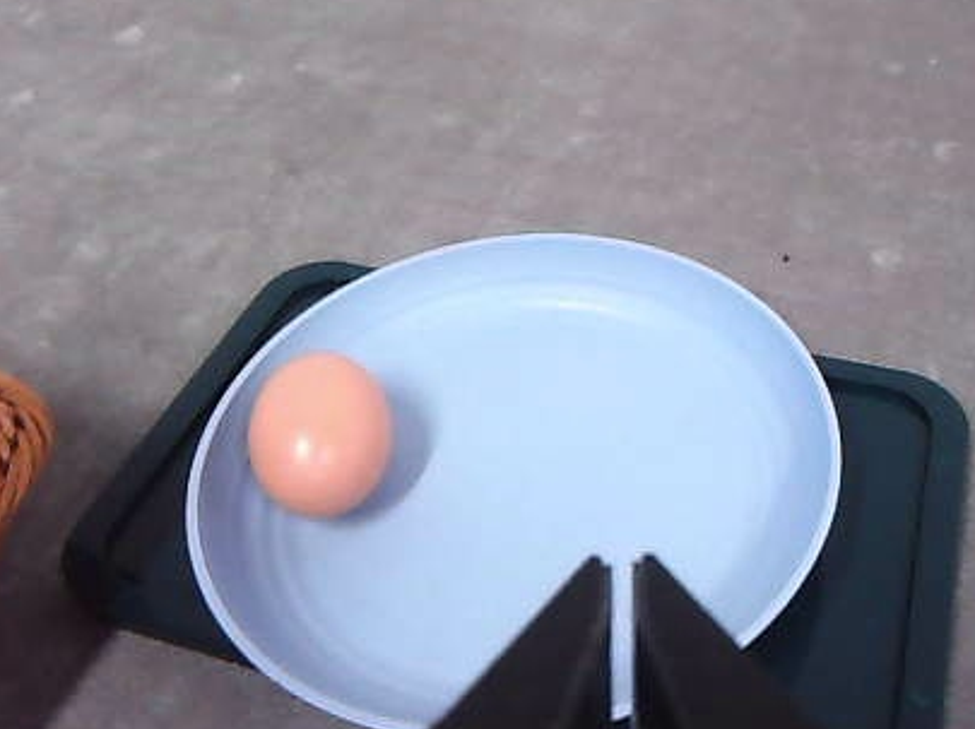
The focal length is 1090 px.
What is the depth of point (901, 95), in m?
0.531
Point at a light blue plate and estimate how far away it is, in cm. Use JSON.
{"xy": [600, 400], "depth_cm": 37.5}
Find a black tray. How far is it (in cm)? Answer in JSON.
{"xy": [855, 648], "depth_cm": 31.4}
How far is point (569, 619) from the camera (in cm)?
10.5
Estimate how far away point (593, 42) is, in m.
0.571
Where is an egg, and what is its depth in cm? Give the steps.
Location: (321, 424)
Edge pixels: (320, 352), (320, 516)
Apparent size = 516 − 352 = 164 px
Physical size ≈ 5.2 cm
Distance from the camera = focal length × physical size ÷ apparent size = 1090 × 5.2 ÷ 164 = 34.6 cm
